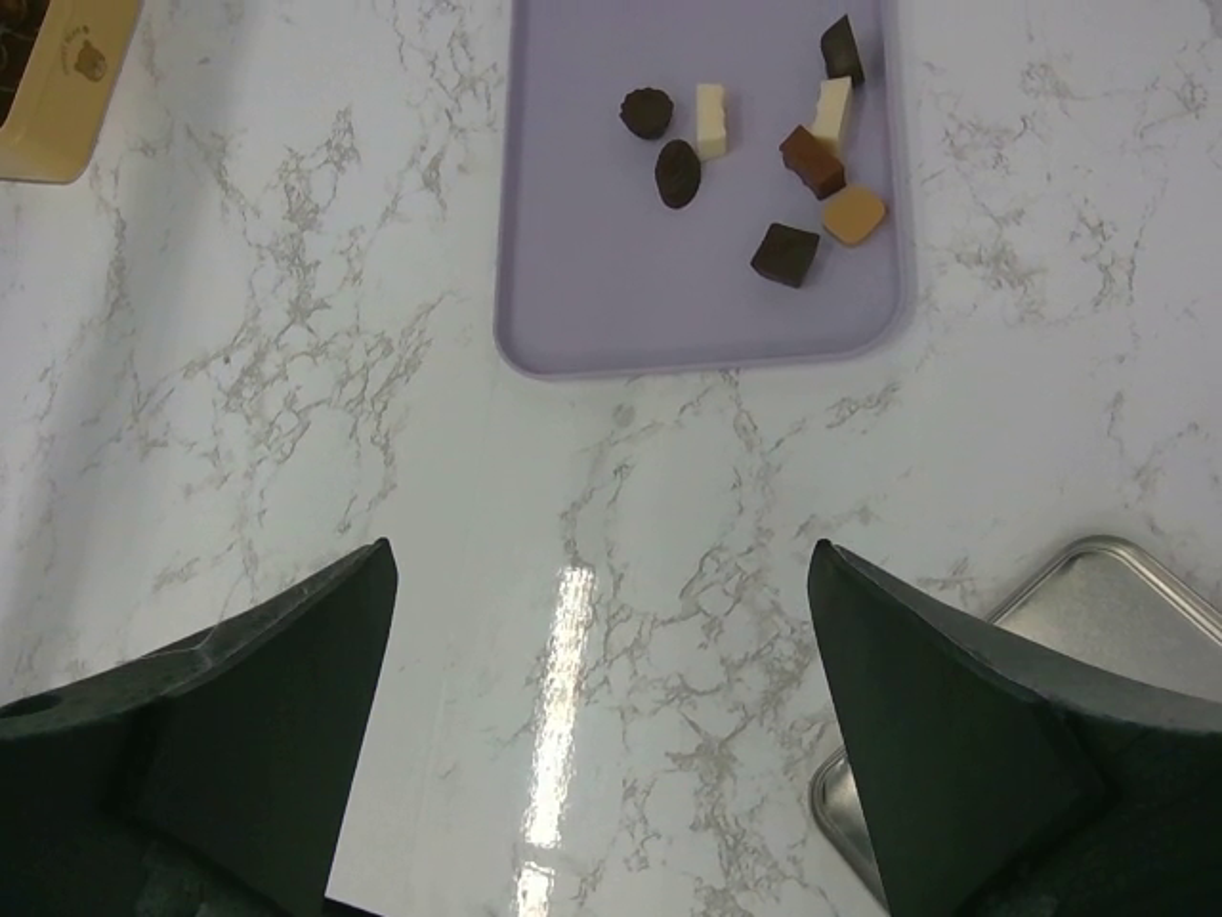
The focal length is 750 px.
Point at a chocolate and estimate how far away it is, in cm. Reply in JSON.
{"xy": [804, 153], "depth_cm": 38.4}
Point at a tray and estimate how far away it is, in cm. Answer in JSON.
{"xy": [617, 281], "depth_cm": 42.2}
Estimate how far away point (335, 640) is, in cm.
11.8
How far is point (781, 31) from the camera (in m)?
0.42
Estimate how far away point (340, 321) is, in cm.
47.6
